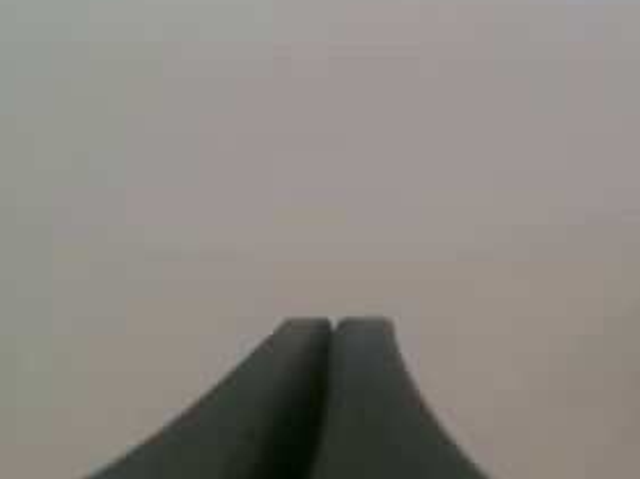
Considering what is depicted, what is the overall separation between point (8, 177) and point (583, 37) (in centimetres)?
33.0

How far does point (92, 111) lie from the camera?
19.98 inches

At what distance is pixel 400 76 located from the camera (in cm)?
47.4

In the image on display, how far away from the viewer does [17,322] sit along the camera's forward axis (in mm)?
556

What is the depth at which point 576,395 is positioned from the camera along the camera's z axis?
513 millimetres

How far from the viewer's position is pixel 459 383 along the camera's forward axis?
0.523m

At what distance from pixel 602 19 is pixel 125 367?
34.0 centimetres

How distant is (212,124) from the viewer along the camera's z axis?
0.499m

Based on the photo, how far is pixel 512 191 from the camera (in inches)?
19.02

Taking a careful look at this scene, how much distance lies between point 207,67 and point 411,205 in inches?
5.28

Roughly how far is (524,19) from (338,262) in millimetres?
170

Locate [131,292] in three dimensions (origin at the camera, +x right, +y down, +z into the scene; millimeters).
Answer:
(-107, 29, 539)

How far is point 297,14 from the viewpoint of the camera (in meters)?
0.472

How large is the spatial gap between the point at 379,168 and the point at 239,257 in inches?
3.80

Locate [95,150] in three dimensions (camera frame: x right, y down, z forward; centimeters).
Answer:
(-12.4, -5.1, 51.5)

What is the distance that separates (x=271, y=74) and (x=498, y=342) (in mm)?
198

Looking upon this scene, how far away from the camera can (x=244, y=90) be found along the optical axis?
0.490 meters

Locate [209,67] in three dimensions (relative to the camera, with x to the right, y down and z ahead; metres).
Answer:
(-0.059, -0.094, 0.489)
